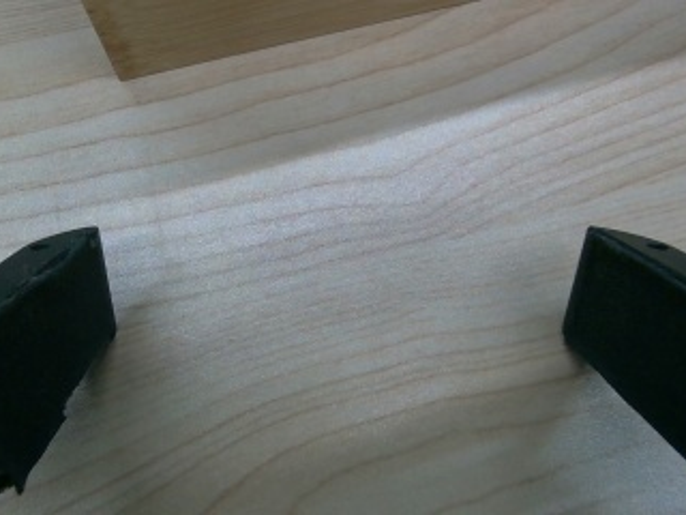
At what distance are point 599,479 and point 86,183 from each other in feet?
0.405

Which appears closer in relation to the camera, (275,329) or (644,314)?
(644,314)

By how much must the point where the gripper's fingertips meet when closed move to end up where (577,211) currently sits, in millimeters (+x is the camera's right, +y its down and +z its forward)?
(53, -13, 0)

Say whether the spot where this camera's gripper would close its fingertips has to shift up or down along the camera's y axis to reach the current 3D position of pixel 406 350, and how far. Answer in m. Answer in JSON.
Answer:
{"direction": "down", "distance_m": 0.017}

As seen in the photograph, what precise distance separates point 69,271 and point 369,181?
67mm

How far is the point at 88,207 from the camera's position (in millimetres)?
101

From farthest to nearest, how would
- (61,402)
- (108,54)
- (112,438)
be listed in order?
(108,54) → (112,438) → (61,402)

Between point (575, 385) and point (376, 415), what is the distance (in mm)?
41

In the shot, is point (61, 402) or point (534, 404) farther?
point (534, 404)

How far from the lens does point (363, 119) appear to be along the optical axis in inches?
4.59

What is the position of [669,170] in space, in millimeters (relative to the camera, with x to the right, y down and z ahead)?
(79, -21, 119)

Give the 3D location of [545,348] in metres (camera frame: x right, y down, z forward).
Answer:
(0.042, 0.019, 0.100)

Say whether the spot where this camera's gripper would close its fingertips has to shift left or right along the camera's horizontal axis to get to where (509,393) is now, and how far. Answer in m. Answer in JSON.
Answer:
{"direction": "right", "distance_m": 0.032}

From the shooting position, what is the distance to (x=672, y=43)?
135 mm

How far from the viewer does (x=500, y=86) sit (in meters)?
0.124

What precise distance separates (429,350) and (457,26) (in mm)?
91

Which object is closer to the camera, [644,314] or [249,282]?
[644,314]

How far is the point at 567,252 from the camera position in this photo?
0.108 metres

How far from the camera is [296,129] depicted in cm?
11.4

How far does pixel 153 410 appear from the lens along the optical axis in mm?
87

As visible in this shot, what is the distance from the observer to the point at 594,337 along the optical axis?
0.269ft

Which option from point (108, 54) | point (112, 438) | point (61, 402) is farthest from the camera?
point (108, 54)

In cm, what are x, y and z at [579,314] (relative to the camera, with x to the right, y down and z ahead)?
(4.4, 1.1, 9.0)

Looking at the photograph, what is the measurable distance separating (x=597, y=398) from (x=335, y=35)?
107 millimetres

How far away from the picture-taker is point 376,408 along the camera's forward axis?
0.302ft

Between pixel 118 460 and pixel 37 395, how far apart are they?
32mm

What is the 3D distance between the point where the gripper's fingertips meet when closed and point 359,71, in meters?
0.052
